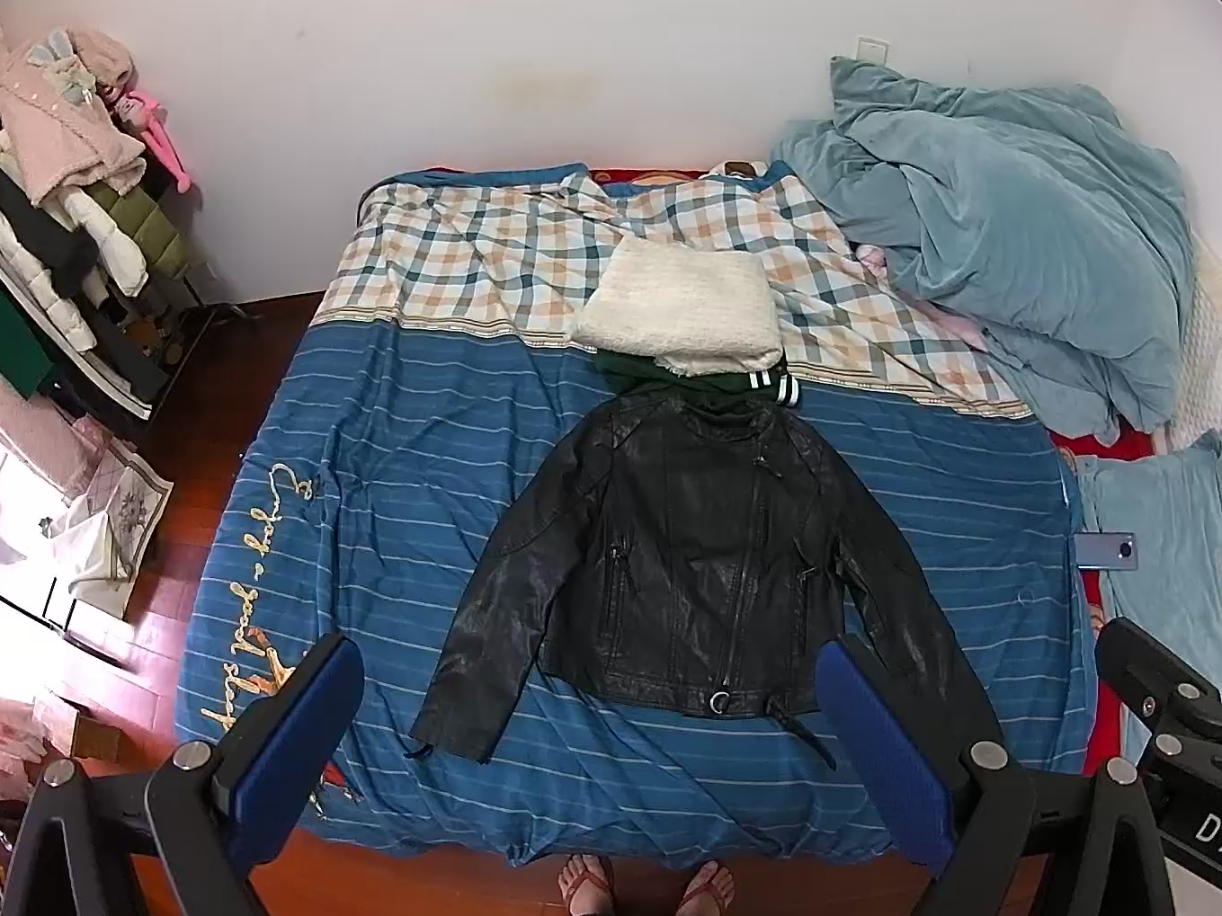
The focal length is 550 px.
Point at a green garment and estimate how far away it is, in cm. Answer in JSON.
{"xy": [624, 370], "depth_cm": 87.9}
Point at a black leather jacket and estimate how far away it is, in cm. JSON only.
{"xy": [679, 557], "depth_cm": 75.9}
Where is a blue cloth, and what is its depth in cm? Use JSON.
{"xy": [1013, 208], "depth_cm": 67.8}
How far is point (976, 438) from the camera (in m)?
0.831
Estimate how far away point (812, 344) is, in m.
0.936
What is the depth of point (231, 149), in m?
1.212
